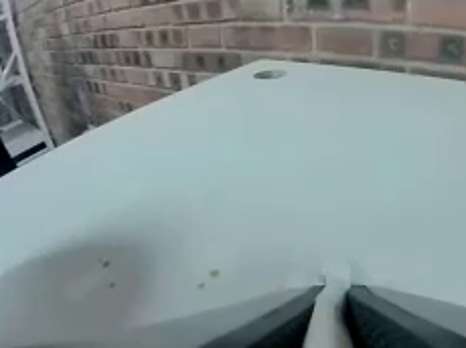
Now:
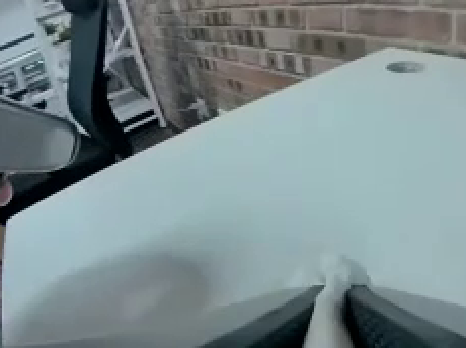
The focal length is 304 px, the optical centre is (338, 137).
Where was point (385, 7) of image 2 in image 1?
[256, 23]
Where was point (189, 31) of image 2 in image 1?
[78, 54]
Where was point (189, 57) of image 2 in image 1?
[79, 82]
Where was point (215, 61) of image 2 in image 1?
[105, 84]
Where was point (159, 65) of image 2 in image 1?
[48, 93]
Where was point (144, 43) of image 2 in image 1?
[33, 70]
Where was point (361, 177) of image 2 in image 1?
[211, 157]
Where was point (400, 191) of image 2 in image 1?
[239, 163]
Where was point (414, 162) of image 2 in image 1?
[255, 143]
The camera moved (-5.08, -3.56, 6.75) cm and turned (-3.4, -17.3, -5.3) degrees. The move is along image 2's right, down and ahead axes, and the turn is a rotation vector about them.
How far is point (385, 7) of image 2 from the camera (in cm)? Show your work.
Match in image 1: (256, 23)
Lens distortion: too large to triangulate
Depth ≈ 54.1 cm
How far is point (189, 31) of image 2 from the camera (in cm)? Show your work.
Match in image 1: (78, 54)
Lens distortion: too large to triangulate
Depth ≈ 119.6 cm
